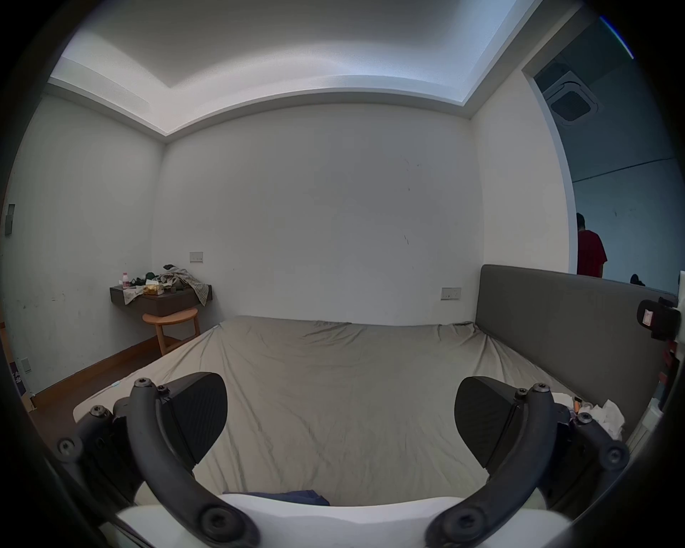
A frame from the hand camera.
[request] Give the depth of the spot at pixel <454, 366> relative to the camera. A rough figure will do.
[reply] Depth: 0.9 m.
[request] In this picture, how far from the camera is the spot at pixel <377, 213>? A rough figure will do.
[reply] Roughly 1.4 m.
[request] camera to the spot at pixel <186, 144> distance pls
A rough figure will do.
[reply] The spot at pixel <186, 144> sits about 1.5 m away.
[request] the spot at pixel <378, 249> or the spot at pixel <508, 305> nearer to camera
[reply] The spot at pixel <508, 305> is closest.
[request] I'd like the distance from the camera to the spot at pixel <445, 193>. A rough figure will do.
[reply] Estimated at 1.4 m.
